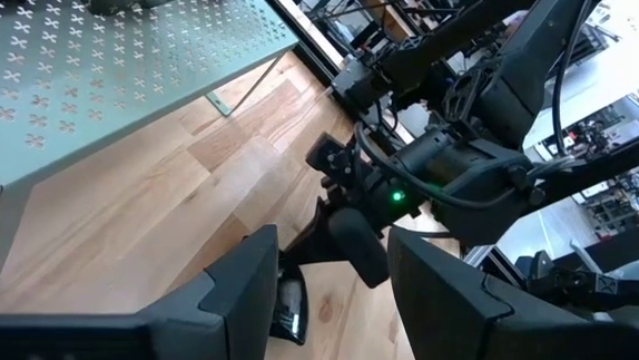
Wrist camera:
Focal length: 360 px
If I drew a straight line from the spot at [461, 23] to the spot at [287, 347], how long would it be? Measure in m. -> Approx. 0.50m.
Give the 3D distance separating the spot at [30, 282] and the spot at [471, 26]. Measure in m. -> Approx. 0.59m.
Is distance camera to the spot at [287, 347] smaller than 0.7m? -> Yes.
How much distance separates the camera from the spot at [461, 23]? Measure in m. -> Approx. 0.54m.
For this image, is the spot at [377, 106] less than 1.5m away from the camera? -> Yes.
